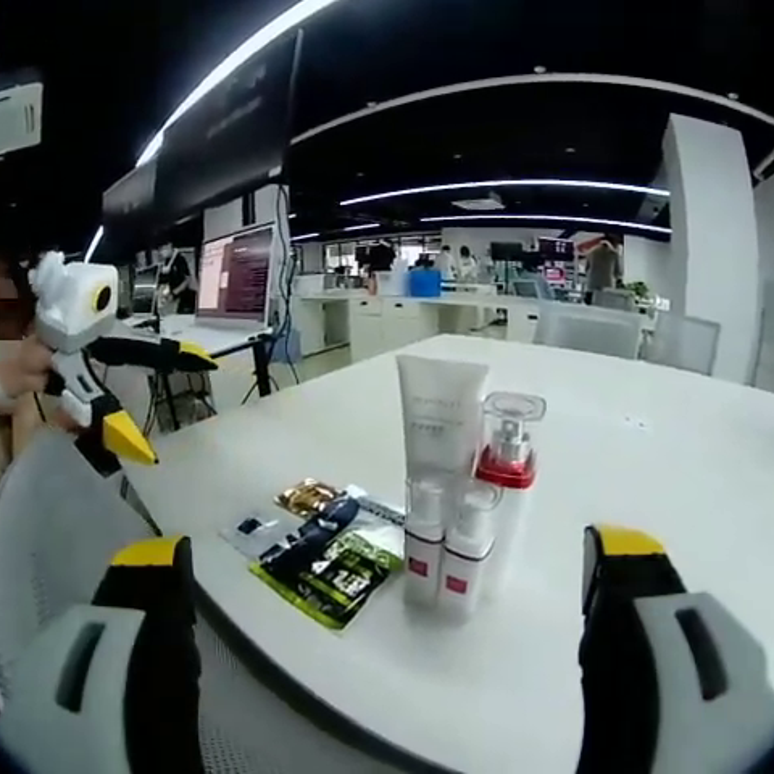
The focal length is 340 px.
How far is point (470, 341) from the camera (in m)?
1.169
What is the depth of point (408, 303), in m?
2.858
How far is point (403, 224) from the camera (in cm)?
514.5
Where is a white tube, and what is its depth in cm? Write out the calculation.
Pixel: (441, 391)
Opposite edges: (403, 416), (479, 416)
Size in pixels = 479 - 403 = 76 px
Real size ≈ 4.9 cm
Distance from the camera = focal length * real size / size in pixels = 340 * 4.9 / 76 = 21.9 cm
